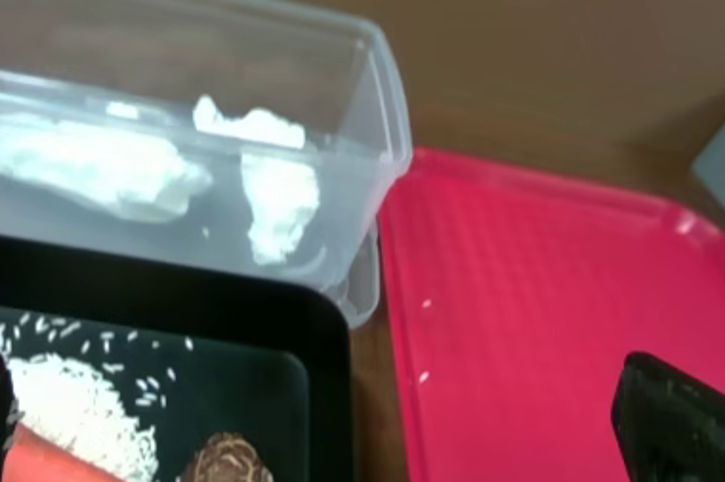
If the gripper moves 2.6 inches in the direction it points, is it still short of the black tray near (262, 385), or not?
Yes.

How far is the red serving tray near (554, 271) from my fingertips?
Around 14.7 inches, I'd say.

Would you say the black tray near (262, 385) is left or right of the gripper?
Looks like left.

